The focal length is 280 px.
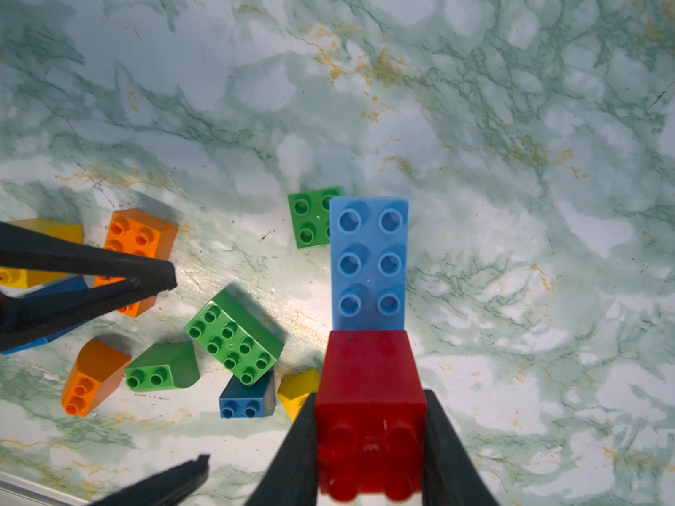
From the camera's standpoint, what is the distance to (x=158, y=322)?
233 millimetres

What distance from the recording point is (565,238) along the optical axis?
0.670ft

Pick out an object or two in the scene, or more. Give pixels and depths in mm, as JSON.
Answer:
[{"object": "light blue oblong brick", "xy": [369, 263], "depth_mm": 115}, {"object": "red brick", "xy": [369, 394], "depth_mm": 81}]

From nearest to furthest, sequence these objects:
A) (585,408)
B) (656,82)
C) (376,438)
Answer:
(376,438)
(656,82)
(585,408)

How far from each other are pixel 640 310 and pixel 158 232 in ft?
1.223

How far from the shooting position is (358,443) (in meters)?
0.079

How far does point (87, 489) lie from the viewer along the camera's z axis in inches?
10.68

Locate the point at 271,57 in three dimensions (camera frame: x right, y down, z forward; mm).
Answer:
(-42, -120, 187)

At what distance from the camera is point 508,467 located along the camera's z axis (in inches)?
9.94

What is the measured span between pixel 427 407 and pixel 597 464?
1.010ft

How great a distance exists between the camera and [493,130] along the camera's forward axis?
0.190 metres

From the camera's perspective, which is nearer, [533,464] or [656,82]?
[656,82]

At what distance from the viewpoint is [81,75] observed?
0.641 feet

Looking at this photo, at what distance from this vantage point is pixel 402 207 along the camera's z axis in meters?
0.111

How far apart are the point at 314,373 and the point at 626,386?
272mm

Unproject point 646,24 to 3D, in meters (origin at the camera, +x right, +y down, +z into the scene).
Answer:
(0.207, -0.144, 0.170)

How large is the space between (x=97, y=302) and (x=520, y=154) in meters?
0.259
